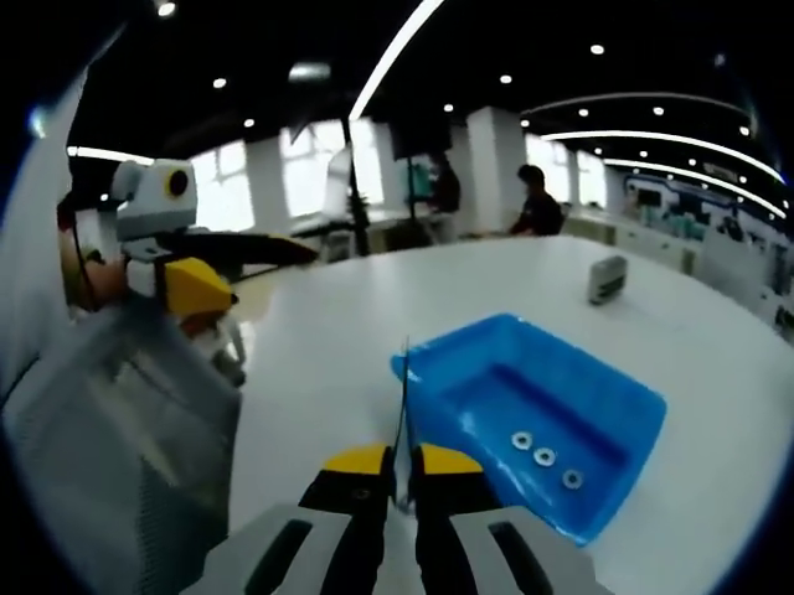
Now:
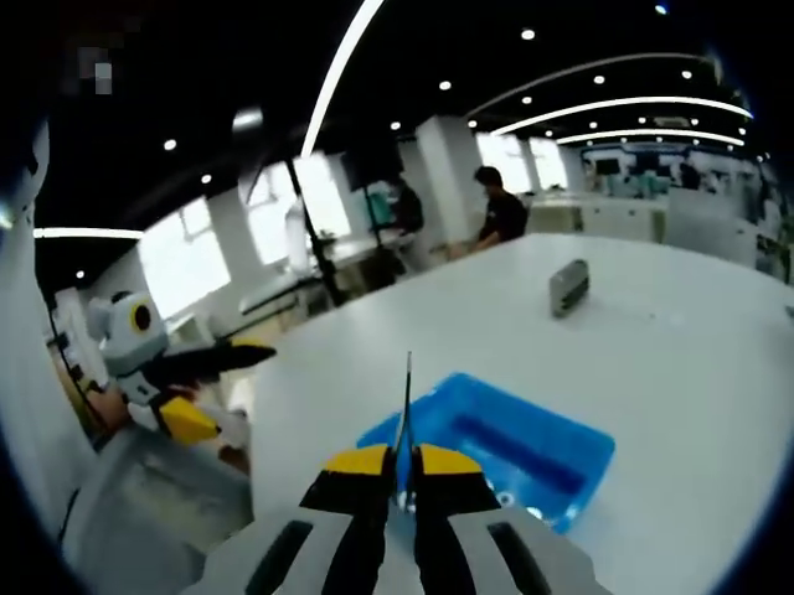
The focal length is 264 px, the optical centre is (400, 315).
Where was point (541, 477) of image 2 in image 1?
[584, 442]
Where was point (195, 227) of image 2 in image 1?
[228, 168]
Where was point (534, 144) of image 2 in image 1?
[581, 157]
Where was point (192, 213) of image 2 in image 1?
[228, 155]
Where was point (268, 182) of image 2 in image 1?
[311, 137]
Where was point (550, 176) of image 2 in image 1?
[590, 192]
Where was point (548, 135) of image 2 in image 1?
[597, 153]
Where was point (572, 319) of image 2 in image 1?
[605, 310]
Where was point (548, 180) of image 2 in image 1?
[588, 196]
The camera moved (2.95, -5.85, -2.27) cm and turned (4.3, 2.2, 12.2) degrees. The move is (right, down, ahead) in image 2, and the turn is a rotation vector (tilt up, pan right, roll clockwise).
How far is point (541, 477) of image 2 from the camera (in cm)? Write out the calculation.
In image 1: (584, 442)
Lens distortion: too large to triangulate
Estimated depth: about 16.2 cm
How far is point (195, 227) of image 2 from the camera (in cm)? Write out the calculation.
In image 1: (228, 168)
Lens distortion: too large to triangulate
Estimated depth: about 302.9 cm
